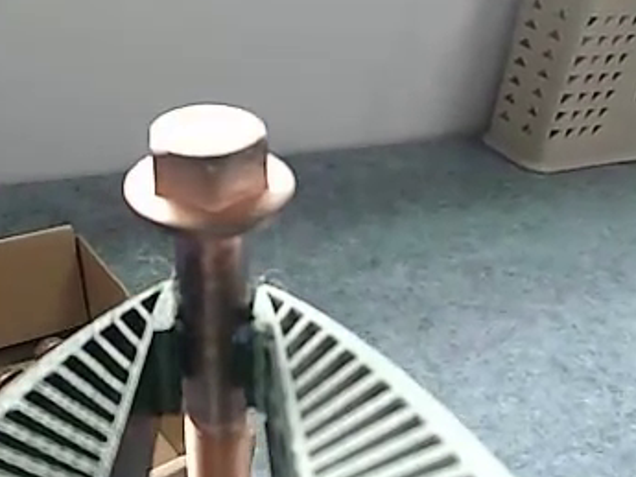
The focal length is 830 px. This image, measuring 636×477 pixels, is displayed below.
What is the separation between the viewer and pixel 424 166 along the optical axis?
2.183 ft

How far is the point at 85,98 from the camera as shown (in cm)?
52.1

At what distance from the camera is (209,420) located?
12.7cm

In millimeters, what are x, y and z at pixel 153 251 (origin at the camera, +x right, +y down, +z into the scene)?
(-97, 8, 489)

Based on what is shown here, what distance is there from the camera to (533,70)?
0.67 m

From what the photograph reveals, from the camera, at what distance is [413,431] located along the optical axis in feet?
0.32

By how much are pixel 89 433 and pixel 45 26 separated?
1.429 ft

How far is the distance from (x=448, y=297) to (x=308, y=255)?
0.09m

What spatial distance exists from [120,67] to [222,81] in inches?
3.05

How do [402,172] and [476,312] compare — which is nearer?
[476,312]

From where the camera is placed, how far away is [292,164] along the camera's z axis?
24.42 inches

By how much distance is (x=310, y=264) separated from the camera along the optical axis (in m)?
0.51

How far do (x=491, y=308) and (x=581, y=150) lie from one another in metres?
0.25

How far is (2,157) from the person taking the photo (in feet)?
1.68

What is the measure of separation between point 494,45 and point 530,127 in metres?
0.08

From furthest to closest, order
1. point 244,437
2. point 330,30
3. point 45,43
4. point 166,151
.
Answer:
point 330,30 → point 45,43 → point 244,437 → point 166,151

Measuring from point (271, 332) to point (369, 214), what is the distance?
1.529 ft

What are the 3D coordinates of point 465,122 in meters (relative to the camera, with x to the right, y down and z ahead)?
(0.127, -0.101, 0.729)

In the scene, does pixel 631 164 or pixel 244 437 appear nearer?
pixel 244 437

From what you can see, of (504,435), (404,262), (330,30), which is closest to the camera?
(504,435)

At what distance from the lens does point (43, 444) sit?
9.4cm

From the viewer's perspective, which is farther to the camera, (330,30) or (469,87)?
(469,87)

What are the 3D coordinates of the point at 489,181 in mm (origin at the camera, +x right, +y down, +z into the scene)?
(133, -45, 665)
